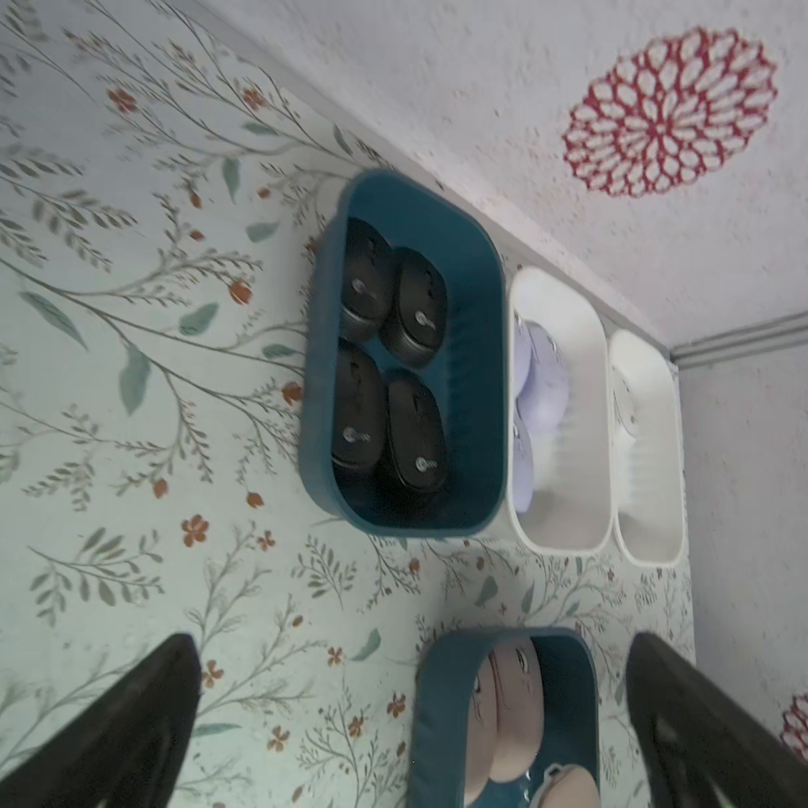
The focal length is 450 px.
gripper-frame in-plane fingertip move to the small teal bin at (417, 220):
Left: 0.2 cm; up: 4.4 cm.
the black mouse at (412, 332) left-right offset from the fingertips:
Left: 0.6 cm.
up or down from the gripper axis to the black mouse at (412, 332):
Down.
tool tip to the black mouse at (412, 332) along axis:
29.3 cm.
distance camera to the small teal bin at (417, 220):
37.6 cm.
